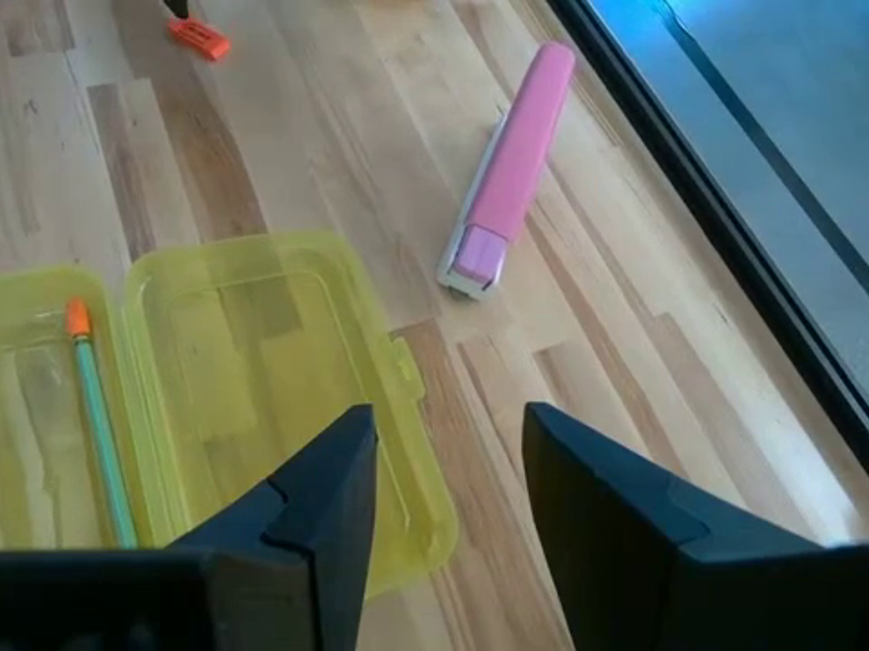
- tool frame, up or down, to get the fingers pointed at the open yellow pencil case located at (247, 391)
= down
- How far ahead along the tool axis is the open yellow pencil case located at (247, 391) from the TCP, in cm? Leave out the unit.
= 21.6
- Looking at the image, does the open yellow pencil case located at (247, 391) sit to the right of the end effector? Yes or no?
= No
